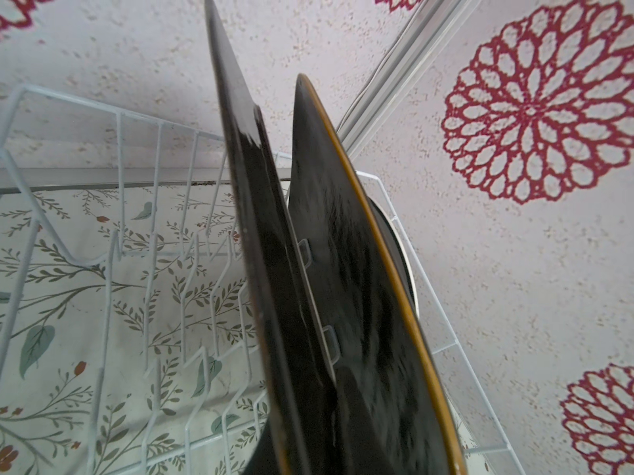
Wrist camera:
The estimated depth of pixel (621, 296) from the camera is 11.5in.
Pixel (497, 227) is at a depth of 14.4in.
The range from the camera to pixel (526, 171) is 13.1in.
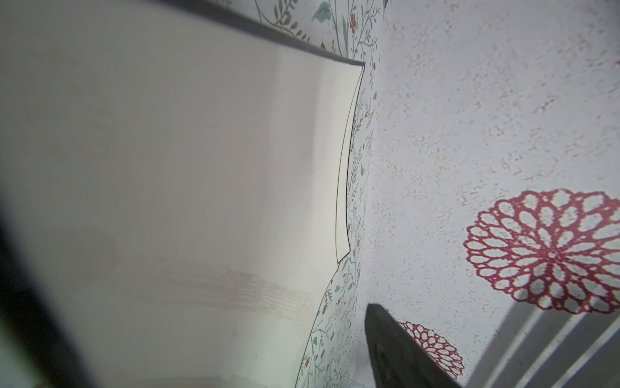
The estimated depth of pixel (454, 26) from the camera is 11.5in.
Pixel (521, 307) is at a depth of 15.2in.
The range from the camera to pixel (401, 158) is 15.8in.
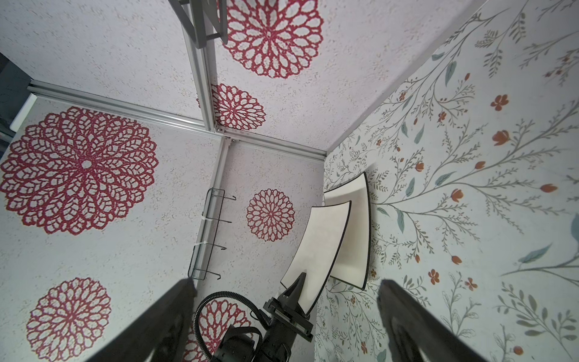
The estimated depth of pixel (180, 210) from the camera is 24.9in.
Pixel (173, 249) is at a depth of 23.6in.
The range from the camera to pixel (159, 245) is 23.4in.
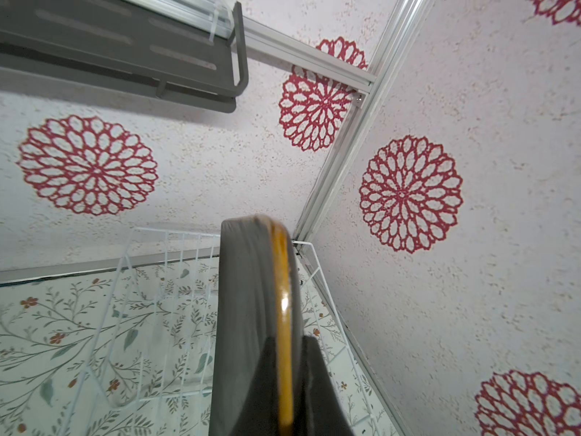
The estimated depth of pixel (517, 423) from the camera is 13.7in.
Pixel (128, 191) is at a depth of 17.1in.
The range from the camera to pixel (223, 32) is 12.2in.
